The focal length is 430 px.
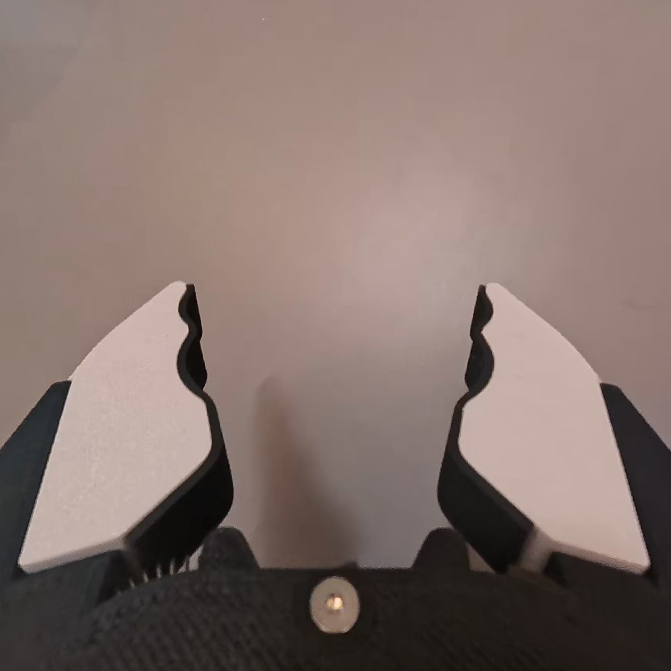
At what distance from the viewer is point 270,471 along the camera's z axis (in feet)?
0.65

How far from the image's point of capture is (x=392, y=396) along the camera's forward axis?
19.1 centimetres

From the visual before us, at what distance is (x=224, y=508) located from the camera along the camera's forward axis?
80 mm

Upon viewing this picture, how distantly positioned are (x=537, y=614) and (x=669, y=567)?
0.91 inches

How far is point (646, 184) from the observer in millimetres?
179

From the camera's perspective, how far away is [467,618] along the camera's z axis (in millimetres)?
51

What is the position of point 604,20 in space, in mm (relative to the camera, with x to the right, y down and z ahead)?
(129, -151, 195)

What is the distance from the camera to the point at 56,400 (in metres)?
0.08

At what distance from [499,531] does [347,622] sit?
1.12 inches

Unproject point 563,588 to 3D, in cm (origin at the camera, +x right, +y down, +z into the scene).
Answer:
(2.9, 3.2, 5.8)

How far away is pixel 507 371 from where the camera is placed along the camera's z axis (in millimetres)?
91

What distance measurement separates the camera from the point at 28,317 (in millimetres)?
247

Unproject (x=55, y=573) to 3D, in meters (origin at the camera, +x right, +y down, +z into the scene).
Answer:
(-0.037, 0.031, 0.059)

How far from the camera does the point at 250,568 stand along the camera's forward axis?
0.194 feet
